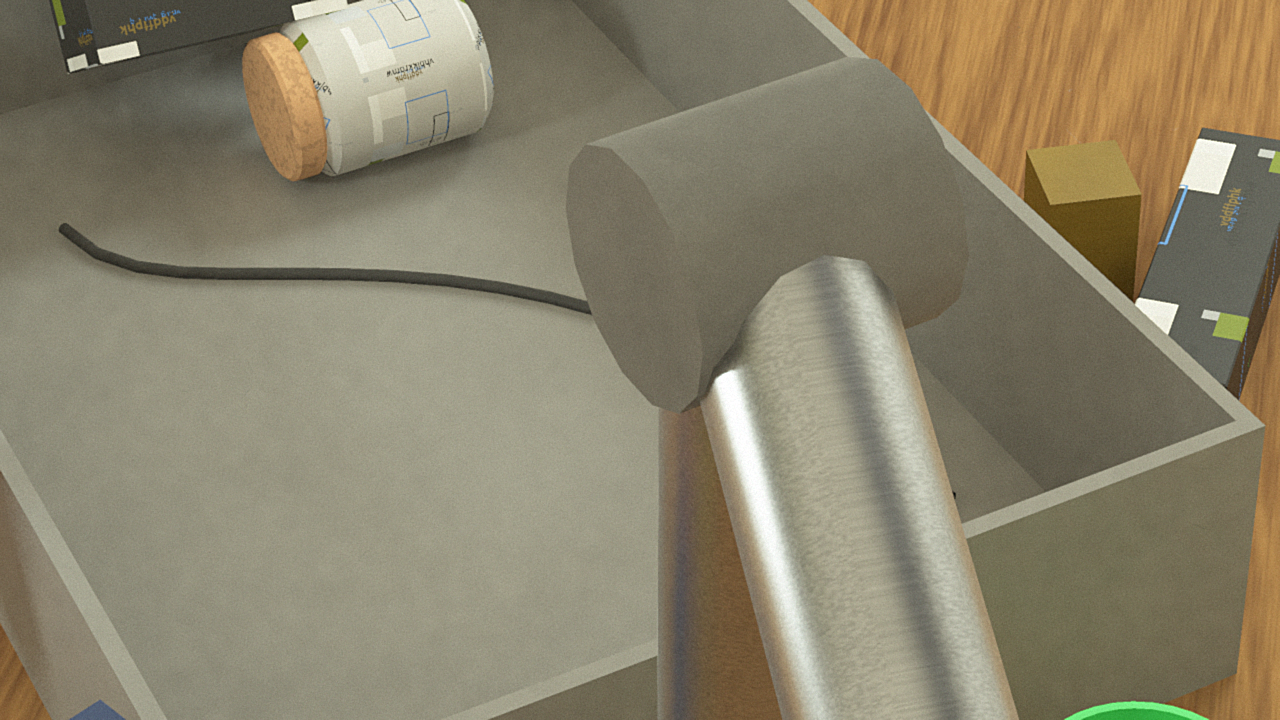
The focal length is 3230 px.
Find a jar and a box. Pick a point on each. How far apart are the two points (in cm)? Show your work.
Jar: at (367, 84), depth ≈ 143.7 cm
Box: at (1219, 254), depth ≈ 134.8 cm
Gap in the image plane ≈ 37.2 cm
Depth gap = 143.7 − 134.8 = 8.9 cm
Straight-line distance = √(gap in the image plane² + depth gap²) = √(37.2² + 8.9²) = 38.2 cm
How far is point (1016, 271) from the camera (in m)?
1.254
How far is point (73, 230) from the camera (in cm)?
144.3
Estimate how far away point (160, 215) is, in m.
1.459
